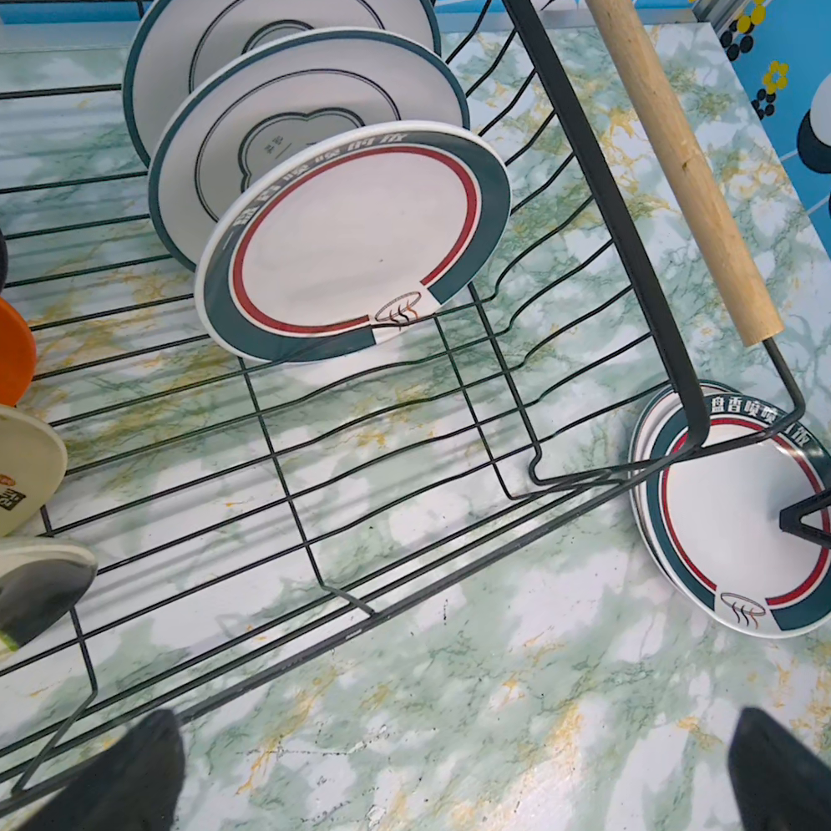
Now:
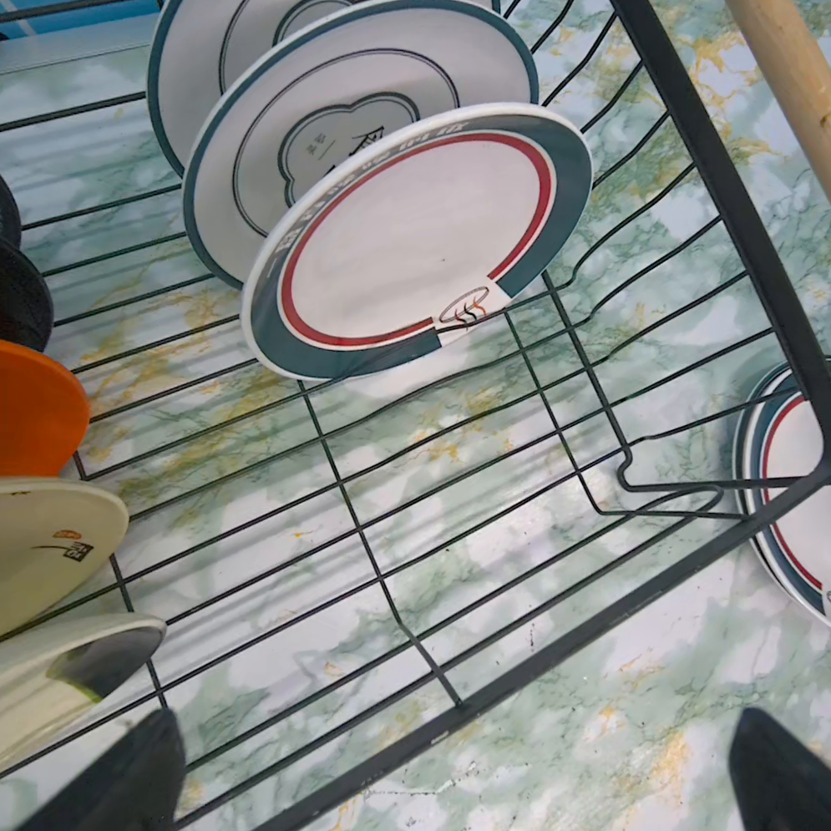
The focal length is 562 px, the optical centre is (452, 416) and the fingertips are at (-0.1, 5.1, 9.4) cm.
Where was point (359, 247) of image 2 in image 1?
[307, 238]
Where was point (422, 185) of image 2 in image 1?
[365, 188]
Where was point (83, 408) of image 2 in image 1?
[28, 354]
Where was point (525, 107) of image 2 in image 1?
[455, 129]
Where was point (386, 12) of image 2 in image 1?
[341, 39]
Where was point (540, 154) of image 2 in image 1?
[467, 174]
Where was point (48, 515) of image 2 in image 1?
out of view
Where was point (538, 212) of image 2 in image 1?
[465, 228]
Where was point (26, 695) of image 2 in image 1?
out of view
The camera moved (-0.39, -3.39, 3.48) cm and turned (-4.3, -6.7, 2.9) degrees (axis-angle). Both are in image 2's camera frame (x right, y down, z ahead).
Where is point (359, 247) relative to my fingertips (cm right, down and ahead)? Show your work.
Same point in image 1: (307, 238)
Lens distortion: small
With the camera's turn undone = (307, 238) rotated by (4.3, 6.7, -2.9) degrees = (363, 201)
Parallax in y = 201 − 247 = -46 px
Pixels from centre = 201 − 416 = -215 px
Depth = (focal length × move down − pixels from centre × move ahead) / parallax = (562 × (-3.39) − (-215) × 3.48) / (-46) = (-1905.18 − (-748.2)) / (-46) = -1156.98 / (-46) = 25.2 cm
Right of the camera ≈ -4.2 cm
Down from the camera ≈ -7.1 cm
Offset = (right, down, depth) − fingertips = (-4.2, -7.1, 25.2) − (-0.1, 5.1, 9.4) = (-4.1, -12.2, 15.8) cm
If I closed now, would that point be between the fingertips? no
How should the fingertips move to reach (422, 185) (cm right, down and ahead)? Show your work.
Same point in image 1: (365, 188)
Lens distortion: small
With the camera's turn undone = (365, 188) rotated by (4.3, 6.7, -2.9) degrees = (417, 144)
Parallax in y = 144 − 185 = -41 px
Pixels from centre = 144 − 416 = -272 px
Depth = (focal length × move down − pixels from centre × move ahead) / parallax = (562 × (-3.39) − (-272) × 3.48) / (-41) = (-1905.18 − (-946.56)) / (-41) = -958.62 / (-41) = 23.4 cm
Right of the camera ≈ -1.3 cm
Down from the camera ≈ -9.0 cm
Offset = (right, down, depth) − fingertips = (-1.3, -9.0, 23.4) − (-0.1, 5.1, 9.4) = (-1.2, -14.1, 14.0) cm
If I closed now, would that point be between the fingertips? no
